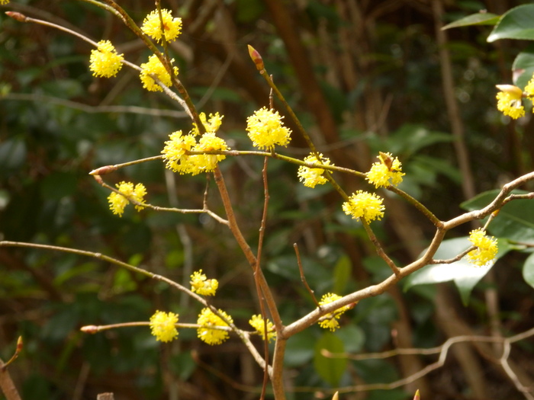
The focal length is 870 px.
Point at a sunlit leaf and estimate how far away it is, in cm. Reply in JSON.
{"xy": [474, 20], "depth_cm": 61.0}
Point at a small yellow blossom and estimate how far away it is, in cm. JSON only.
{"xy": [267, 129], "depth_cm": 42.9}
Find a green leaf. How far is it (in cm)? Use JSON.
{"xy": [455, 268], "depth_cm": 58.9}
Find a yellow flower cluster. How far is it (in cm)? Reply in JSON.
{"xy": [192, 145], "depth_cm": 44.3}
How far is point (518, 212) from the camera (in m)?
0.611
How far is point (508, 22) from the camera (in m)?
0.585
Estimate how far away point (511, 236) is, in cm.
60.8
